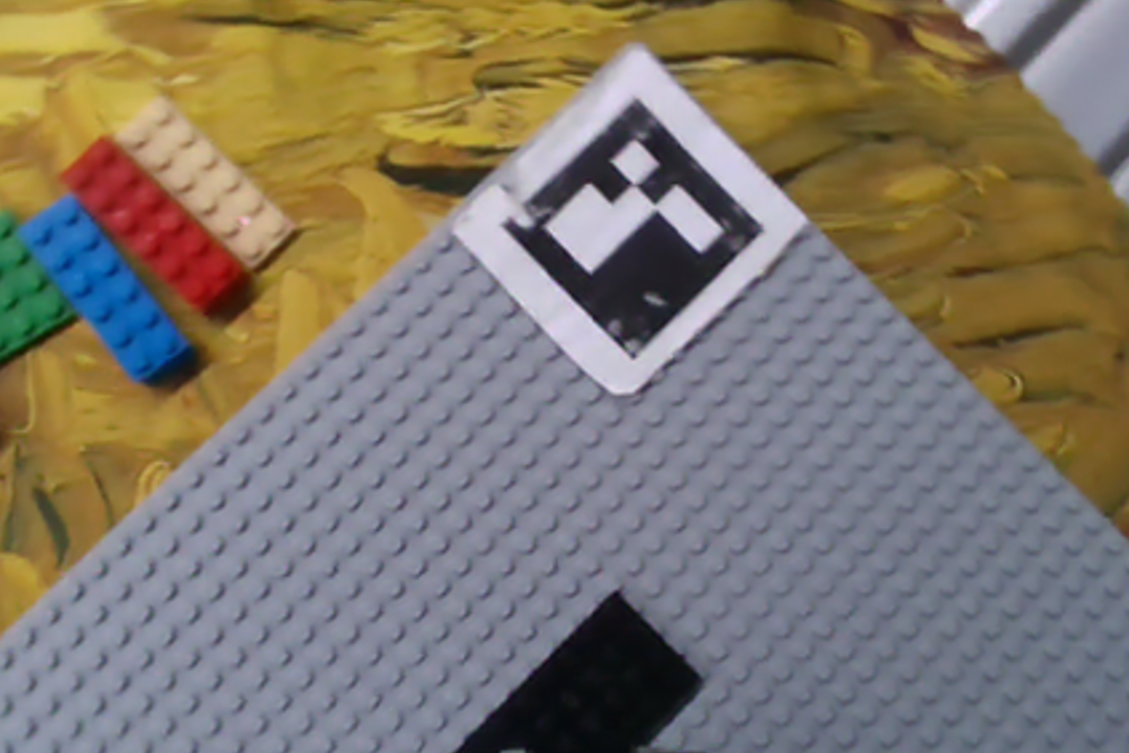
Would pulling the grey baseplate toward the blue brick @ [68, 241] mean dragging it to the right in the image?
No.

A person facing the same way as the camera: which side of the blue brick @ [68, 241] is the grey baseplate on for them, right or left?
Right.

